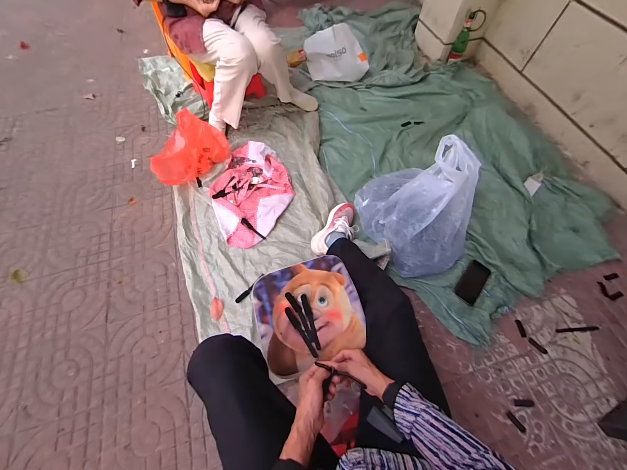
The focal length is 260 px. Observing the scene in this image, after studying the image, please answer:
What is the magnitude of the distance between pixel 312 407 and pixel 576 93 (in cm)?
165.9

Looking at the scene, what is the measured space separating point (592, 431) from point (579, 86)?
1330 mm

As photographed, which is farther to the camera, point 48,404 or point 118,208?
point 118,208

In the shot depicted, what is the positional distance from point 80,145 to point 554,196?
2.190m

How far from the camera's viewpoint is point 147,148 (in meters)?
1.262

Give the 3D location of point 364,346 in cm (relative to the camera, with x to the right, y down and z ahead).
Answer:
(11.8, 26.1, 62.1)

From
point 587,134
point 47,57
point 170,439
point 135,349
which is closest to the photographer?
point 170,439

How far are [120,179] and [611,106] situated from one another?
2.134 metres

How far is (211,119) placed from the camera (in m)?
1.250

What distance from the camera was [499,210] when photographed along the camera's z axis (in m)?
1.088

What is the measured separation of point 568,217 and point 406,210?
2.484 feet

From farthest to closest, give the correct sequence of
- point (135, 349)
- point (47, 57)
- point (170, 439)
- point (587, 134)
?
point (47, 57)
point (587, 134)
point (135, 349)
point (170, 439)

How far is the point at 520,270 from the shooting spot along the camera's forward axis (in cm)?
100.5

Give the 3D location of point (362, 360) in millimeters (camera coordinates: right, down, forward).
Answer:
(105, 269, 566)

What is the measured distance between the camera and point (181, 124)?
3.490ft

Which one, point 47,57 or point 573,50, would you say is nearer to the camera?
point 573,50

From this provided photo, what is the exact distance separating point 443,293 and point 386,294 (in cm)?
41.6

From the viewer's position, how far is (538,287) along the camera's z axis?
969 mm

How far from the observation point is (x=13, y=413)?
81.3 cm

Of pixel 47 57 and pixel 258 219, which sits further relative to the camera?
pixel 47 57

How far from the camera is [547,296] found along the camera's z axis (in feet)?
3.245

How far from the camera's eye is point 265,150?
122.6cm

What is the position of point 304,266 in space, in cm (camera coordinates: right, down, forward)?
(-2.4, 8.6, 72.9)
